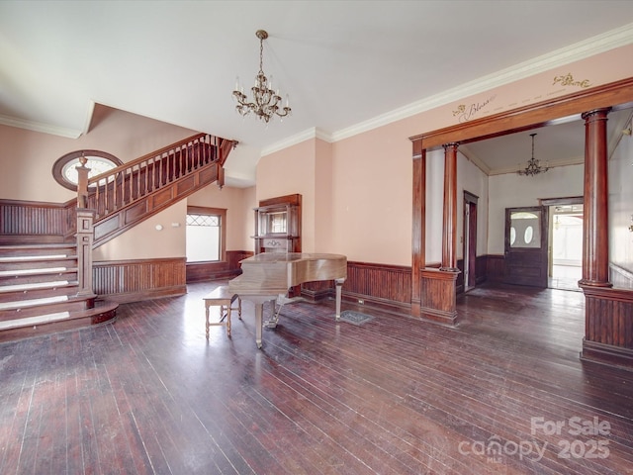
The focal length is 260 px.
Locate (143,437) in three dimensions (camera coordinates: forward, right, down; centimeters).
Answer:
(166, -112, 130)

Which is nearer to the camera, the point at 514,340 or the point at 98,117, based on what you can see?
the point at 514,340

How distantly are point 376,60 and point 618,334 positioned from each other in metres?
3.94

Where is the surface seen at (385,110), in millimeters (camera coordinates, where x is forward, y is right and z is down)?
(4324, 1158, -2142)

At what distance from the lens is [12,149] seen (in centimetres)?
476

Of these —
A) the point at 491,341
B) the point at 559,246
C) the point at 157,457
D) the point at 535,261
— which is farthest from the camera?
the point at 559,246

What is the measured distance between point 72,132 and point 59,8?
384 cm

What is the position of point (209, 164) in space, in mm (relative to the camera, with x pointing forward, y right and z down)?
(6008, -2512, -1702)

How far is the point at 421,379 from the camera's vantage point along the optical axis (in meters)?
2.37

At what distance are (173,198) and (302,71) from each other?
381 centimetres

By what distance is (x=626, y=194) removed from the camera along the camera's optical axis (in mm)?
3756

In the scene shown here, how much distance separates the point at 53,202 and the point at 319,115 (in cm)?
549

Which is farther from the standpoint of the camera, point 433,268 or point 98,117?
point 98,117

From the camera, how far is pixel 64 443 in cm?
161

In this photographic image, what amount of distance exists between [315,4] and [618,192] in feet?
18.2

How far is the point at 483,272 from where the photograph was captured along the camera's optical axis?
23.8 ft

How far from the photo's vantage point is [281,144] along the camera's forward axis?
572 cm

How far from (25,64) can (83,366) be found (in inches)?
149

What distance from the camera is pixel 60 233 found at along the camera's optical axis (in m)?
5.09

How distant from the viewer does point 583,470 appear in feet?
4.74

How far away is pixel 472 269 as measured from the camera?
6.44 metres

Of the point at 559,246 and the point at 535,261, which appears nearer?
the point at 535,261

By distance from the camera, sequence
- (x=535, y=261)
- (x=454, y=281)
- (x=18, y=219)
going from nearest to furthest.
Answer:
(x=454, y=281)
(x=18, y=219)
(x=535, y=261)
